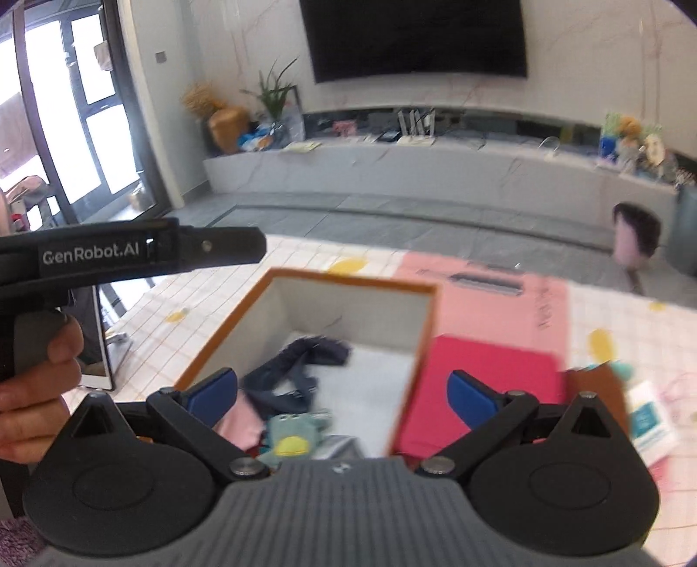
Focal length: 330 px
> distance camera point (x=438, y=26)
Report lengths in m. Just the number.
1.14
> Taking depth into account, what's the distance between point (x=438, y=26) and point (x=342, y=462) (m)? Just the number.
1.77
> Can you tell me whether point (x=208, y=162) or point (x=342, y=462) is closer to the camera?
point (x=342, y=462)
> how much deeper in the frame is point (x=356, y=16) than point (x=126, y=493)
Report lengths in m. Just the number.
1.21
